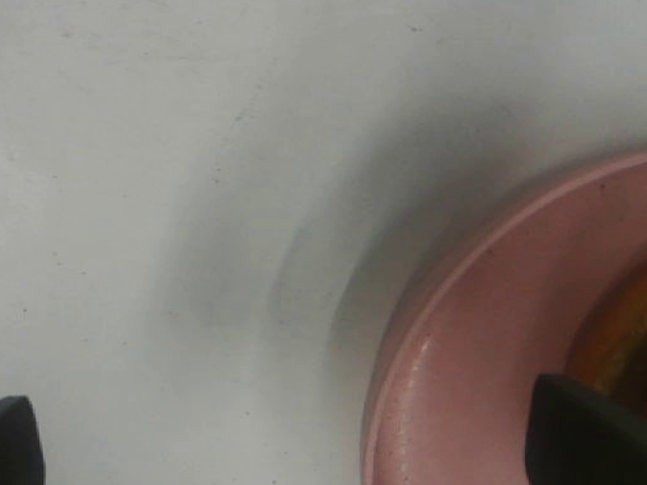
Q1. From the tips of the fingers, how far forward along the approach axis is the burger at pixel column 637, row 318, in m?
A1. 0.089 m

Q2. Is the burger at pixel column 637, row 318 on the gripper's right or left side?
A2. right

